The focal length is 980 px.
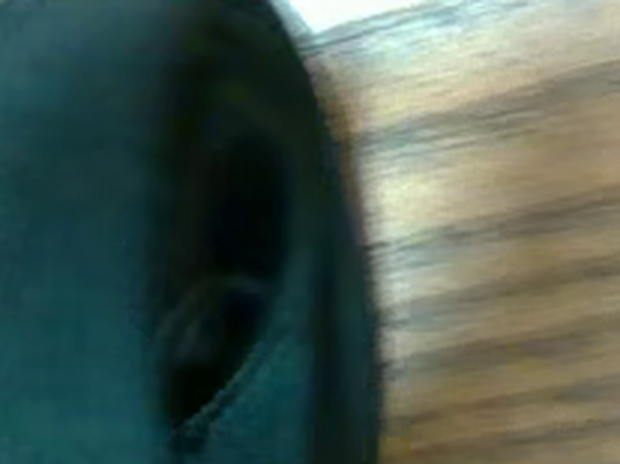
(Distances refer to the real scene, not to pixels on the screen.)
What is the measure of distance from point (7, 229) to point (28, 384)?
0.014 m

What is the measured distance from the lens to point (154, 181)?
0.273ft

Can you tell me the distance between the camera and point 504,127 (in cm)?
8.7

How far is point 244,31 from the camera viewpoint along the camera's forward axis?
3.36 inches

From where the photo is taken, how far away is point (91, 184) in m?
0.084

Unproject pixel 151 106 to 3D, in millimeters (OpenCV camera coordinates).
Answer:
(-14, -11, 83)

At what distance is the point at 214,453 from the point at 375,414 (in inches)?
0.64

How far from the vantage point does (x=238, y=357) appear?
8.4cm

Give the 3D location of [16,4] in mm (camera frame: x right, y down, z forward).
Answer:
(-27, -20, 87)

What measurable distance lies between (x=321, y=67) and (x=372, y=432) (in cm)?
3.4

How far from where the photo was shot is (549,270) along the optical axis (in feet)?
0.291

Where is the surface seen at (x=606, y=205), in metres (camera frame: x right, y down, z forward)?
(0.026, -0.002, 0.088)

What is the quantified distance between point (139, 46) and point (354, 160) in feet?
0.070

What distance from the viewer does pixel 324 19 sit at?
0.087 meters

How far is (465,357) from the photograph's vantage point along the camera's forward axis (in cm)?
9.0

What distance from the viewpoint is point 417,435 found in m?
0.091
